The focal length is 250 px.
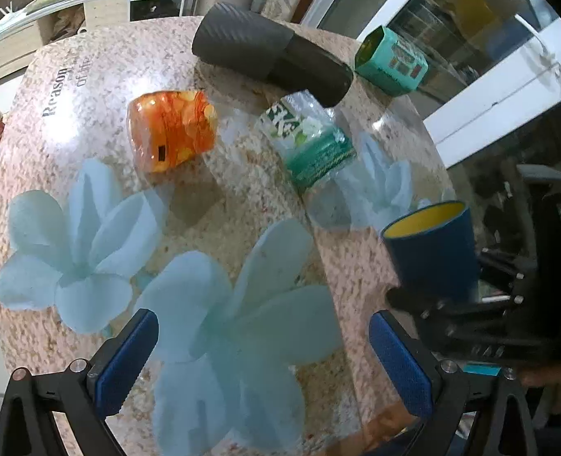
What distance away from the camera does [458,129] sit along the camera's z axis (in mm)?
585

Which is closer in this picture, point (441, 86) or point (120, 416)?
point (120, 416)

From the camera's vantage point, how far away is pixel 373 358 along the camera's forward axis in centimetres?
22.8

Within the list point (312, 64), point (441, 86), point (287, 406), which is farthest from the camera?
point (441, 86)

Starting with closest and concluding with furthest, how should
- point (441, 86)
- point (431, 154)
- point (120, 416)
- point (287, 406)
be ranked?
point (120, 416) < point (287, 406) < point (431, 154) < point (441, 86)

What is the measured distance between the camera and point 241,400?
17.3cm

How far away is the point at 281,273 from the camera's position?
0.711 ft

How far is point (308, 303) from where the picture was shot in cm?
21.9

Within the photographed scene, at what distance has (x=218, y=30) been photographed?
7.67 inches

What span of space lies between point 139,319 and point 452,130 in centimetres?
85.9

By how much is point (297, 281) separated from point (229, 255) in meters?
0.06

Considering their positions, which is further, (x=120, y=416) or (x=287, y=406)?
(x=287, y=406)

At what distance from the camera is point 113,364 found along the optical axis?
0.06 meters

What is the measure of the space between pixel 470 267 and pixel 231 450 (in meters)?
0.25

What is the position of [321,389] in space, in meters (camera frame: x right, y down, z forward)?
(0.041, 0.150, 0.200)

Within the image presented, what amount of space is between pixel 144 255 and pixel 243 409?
6.03 inches

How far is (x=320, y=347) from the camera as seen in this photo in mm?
211

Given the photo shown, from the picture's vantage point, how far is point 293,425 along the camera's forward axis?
0.18m

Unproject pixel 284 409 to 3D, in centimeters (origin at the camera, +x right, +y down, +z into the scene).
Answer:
(0.6, 16.1, 18.2)

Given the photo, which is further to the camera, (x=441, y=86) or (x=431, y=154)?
(x=441, y=86)

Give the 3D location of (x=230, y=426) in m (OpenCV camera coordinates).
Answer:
(-0.040, 0.167, 0.162)

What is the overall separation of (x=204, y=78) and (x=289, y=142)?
0.475ft

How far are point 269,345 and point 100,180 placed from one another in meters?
0.21
